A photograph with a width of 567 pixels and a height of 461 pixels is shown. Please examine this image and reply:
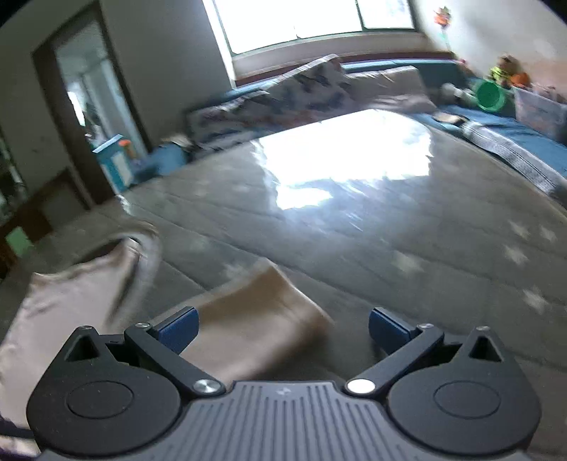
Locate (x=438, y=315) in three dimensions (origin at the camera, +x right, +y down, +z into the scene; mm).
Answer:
(99, 44, 144)

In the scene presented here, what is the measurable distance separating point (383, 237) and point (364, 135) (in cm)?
27.1

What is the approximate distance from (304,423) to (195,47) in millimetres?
2115

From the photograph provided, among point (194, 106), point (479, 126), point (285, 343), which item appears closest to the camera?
point (285, 343)

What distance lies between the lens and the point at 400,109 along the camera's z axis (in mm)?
1371

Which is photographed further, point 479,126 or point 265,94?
point 265,94

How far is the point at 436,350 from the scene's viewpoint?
7.2 centimetres

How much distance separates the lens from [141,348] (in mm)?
72

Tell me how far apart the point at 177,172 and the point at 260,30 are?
91.86 inches

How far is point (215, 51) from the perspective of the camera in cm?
147.3

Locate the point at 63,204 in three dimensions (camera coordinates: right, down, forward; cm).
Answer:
(-220.4, -43.0, 192.7)

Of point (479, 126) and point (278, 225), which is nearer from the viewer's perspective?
point (278, 225)

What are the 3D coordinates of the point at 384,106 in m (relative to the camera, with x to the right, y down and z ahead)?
(0.632, -0.885, 1.410)

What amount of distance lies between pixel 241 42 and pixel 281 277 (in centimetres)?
267.3

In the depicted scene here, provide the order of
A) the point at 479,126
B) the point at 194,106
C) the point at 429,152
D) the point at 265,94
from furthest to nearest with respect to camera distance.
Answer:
the point at 194,106
the point at 265,94
the point at 479,126
the point at 429,152

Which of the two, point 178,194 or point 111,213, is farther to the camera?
point 111,213

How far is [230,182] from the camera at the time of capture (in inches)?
15.21

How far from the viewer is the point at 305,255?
0.221 metres

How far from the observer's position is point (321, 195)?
288 millimetres

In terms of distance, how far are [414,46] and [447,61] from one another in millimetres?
661

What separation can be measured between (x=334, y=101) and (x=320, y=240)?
1606mm

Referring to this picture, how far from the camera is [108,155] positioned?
2476mm

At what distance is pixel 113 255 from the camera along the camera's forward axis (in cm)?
30.9
